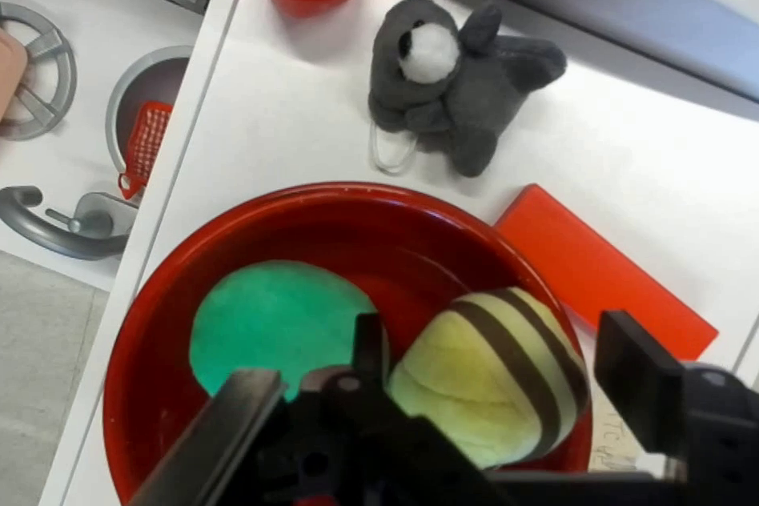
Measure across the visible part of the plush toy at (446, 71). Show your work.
True size ≈ 5.6 cm
Edges: (379, 29), (514, 115)
Size in the image = √((514 - 379)² + (115 - 29)²) = 160 px
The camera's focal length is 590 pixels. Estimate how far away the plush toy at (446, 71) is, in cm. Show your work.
Distance = focal length · true size / size in the image = 590 · 5.6 / 160 = 20.6 cm
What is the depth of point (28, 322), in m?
1.093
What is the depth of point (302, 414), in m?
0.121
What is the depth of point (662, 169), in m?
0.233
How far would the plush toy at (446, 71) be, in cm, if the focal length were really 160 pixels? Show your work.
Distance = focal length · true size / size in the image = 160 · 5.6 / 160 = 5.6 cm
